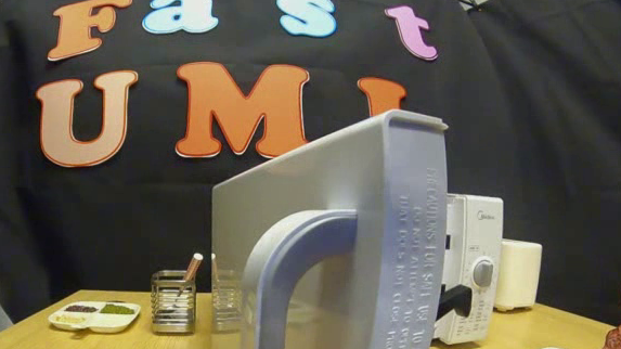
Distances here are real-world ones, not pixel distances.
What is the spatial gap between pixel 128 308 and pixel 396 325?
63.8cm

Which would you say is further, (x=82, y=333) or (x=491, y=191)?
(x=491, y=191)

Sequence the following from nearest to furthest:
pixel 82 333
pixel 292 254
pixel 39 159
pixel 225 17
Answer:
pixel 292 254 < pixel 82 333 < pixel 39 159 < pixel 225 17

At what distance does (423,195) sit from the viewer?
0.392 ft

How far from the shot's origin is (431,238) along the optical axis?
0.119 meters

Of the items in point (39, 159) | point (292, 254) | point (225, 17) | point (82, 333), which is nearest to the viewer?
point (292, 254)

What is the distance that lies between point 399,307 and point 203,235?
0.825 meters

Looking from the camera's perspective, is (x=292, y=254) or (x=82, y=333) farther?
(x=82, y=333)

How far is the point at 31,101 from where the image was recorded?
2.566ft

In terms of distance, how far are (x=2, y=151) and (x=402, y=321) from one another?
1141mm

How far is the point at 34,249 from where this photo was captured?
78.8 cm

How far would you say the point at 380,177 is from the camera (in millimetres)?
117

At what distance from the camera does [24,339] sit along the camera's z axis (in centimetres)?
33.3

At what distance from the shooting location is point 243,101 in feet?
3.064

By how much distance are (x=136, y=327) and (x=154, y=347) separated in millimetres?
107

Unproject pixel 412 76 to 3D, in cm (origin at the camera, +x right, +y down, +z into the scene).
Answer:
(35.1, -37.2, 107.8)

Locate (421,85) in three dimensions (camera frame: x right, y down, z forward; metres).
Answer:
(0.375, -0.340, 1.073)

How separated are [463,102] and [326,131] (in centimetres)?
51.1

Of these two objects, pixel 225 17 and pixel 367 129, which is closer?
pixel 367 129

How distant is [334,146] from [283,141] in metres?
0.801

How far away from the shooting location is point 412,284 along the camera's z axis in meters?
0.113

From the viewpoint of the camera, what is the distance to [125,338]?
1.401ft

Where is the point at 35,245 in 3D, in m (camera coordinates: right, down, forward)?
(-0.829, 0.212, 0.791)
